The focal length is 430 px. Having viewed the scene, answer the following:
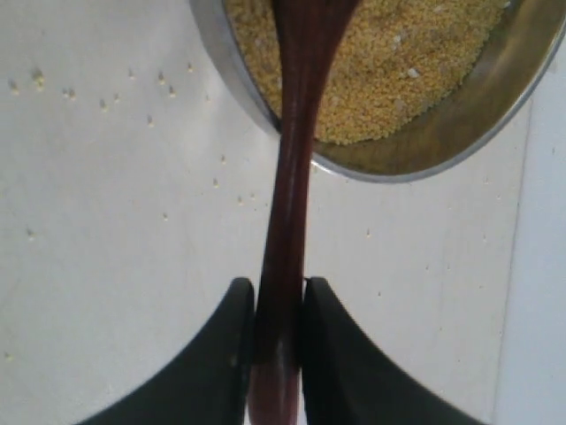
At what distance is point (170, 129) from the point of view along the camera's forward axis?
0.16 metres

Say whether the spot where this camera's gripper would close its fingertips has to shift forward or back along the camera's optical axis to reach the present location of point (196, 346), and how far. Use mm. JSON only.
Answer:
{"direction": "back", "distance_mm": 39}

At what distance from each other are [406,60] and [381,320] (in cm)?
17.1

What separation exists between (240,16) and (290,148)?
0.123ft

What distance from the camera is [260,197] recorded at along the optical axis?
193 mm

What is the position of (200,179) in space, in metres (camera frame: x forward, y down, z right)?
(0.175, -0.006, -0.032)

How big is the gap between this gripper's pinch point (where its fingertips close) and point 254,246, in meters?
0.08

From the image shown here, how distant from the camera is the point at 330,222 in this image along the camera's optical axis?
22.0 centimetres

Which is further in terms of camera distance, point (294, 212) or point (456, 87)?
point (456, 87)

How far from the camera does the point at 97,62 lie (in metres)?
0.14

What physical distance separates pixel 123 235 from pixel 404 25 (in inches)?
4.99

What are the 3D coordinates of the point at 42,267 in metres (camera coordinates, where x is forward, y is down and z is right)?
(0.155, 0.026, -0.084)

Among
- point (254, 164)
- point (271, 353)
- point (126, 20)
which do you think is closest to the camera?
point (271, 353)

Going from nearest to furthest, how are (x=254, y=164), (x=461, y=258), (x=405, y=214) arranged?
(x=254, y=164) → (x=405, y=214) → (x=461, y=258)

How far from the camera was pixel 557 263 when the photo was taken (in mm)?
294

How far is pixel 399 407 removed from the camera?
6.4 centimetres

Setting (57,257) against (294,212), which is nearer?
(294,212)

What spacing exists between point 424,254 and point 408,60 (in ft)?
0.48

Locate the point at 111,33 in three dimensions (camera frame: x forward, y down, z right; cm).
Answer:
(14.1, -5.1, -5.4)

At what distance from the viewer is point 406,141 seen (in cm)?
15.6

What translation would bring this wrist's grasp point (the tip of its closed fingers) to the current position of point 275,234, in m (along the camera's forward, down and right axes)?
(-0.017, -0.022, -0.001)

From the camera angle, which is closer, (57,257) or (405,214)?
(57,257)

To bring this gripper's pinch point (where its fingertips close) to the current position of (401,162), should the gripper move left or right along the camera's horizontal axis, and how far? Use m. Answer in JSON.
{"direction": "right", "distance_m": 0.040}

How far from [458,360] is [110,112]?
0.31 m

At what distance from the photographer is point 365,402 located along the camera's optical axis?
65 mm

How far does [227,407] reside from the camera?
0.206ft

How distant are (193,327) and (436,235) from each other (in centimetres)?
15.7
